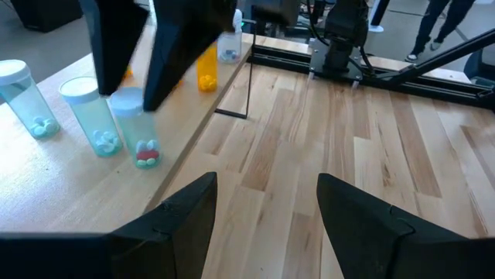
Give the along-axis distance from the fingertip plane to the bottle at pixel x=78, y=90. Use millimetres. Still 74 millimetres.
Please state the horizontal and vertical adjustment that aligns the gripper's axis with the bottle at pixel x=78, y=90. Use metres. Shift 0.127 metres to the left and 0.030 metres up.
